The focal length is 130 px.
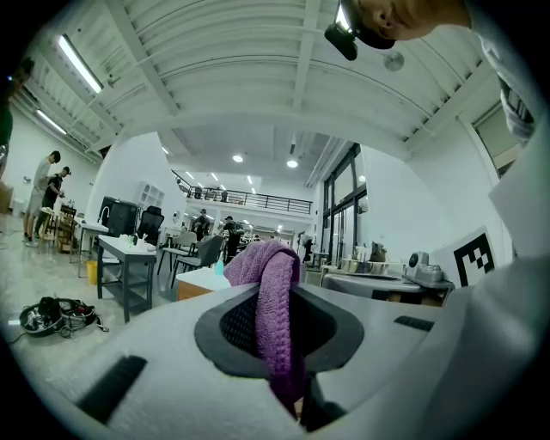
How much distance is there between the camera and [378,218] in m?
2.177

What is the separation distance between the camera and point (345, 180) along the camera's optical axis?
14.407 ft

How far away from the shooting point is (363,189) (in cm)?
312.2

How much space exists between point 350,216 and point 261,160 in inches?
200.89

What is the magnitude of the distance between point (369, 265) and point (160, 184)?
5.702m

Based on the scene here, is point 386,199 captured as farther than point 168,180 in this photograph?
No

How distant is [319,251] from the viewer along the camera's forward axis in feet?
18.180

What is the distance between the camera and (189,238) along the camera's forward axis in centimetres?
205.6

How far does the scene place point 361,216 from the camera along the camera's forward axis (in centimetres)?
325.5

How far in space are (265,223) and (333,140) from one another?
16.104ft

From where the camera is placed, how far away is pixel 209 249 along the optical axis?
1401 mm

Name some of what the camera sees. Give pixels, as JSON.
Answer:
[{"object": "cloth", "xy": [273, 296]}]

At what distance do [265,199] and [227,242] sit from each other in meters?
3.597

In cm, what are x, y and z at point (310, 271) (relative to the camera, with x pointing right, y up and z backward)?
(76.5, -117.3, -254.8)

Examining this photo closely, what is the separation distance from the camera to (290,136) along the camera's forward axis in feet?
15.389

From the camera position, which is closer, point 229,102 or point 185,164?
point 229,102

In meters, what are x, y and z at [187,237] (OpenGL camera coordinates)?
(-1.554, -0.382, -2.058)

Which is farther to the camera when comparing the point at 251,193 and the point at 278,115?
the point at 251,193
